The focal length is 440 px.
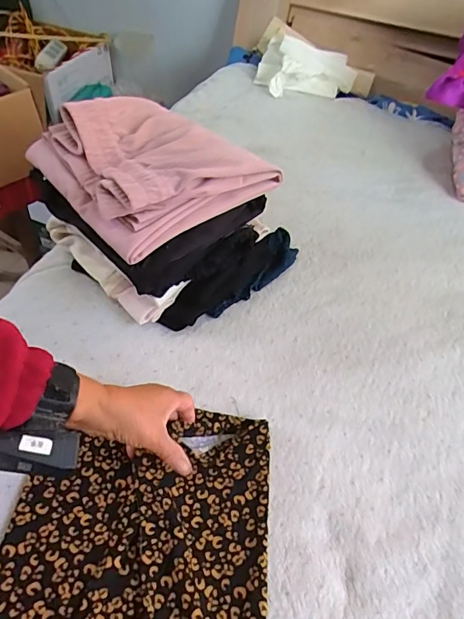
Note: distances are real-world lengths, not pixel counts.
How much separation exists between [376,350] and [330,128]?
0.587 m

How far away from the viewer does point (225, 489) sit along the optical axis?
0.479 meters

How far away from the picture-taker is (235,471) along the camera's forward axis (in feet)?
1.617

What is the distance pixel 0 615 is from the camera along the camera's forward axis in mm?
385

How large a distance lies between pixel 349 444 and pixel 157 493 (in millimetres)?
232

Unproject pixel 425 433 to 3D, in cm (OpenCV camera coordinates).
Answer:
(23.9, 15.2, 54.3)

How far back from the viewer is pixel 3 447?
348mm

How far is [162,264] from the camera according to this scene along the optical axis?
530 millimetres

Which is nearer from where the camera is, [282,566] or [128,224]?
[282,566]

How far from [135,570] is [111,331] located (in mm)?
295

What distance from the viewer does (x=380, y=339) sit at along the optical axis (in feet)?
2.093

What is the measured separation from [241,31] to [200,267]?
2.959ft

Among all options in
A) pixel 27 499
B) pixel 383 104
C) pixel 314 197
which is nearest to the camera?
pixel 27 499

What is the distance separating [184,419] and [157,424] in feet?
0.220

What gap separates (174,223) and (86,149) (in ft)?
0.510

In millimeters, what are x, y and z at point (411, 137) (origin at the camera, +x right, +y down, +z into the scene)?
(414, -398, 1018)

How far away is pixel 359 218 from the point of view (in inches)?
32.31

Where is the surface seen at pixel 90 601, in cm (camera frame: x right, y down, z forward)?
(-12.6, 26.1, 39.4)

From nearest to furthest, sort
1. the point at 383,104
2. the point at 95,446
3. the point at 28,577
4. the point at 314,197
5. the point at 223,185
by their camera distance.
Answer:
the point at 28,577
the point at 95,446
the point at 223,185
the point at 314,197
the point at 383,104

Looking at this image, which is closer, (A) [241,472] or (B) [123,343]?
(A) [241,472]

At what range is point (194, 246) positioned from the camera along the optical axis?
55.0 centimetres

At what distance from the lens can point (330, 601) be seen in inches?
16.41

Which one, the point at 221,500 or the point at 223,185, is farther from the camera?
the point at 223,185
